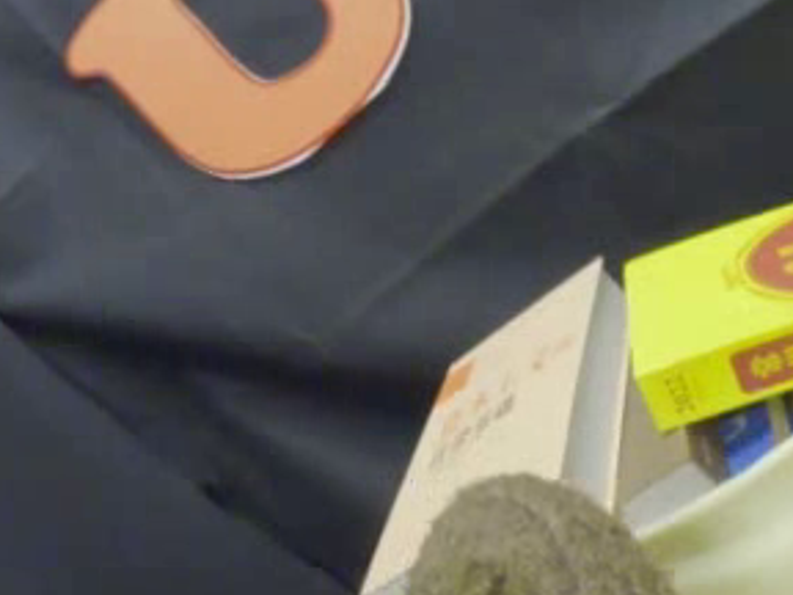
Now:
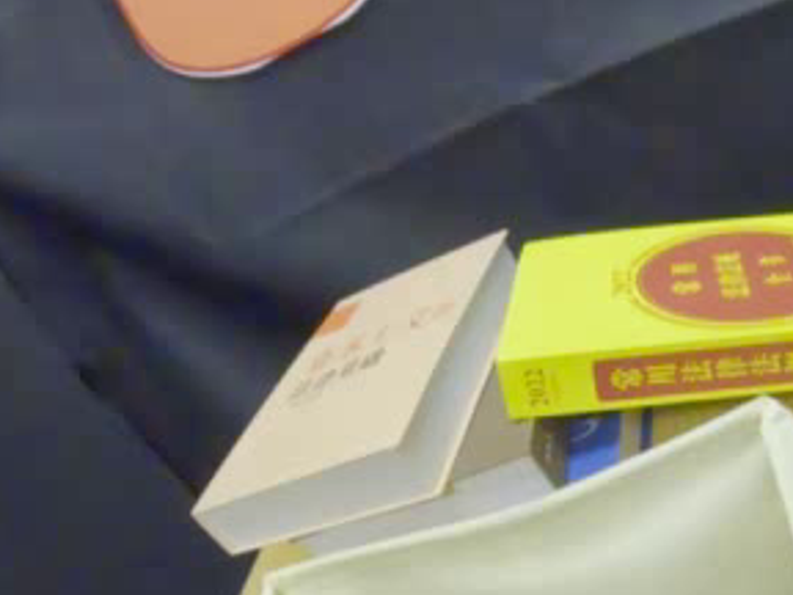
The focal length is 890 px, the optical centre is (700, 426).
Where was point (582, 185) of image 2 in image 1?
[660, 201]
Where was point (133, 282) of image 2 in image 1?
[239, 388]
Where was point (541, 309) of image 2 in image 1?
[661, 320]
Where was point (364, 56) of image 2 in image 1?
[410, 123]
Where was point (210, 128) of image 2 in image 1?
[277, 226]
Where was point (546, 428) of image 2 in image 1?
[699, 432]
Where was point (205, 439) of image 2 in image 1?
[350, 531]
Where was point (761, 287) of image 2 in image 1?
out of view
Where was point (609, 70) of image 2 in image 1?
[655, 84]
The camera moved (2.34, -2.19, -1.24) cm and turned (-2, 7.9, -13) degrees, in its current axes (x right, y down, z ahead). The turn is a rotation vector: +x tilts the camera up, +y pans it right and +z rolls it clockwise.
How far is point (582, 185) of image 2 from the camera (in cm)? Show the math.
In image 1: (660, 201)
Lens distortion: too large to triangulate
Depth ≈ 78.6 cm
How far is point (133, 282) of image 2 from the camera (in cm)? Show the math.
In image 1: (239, 388)
Lens distortion: too large to triangulate
Depth ≈ 79.5 cm
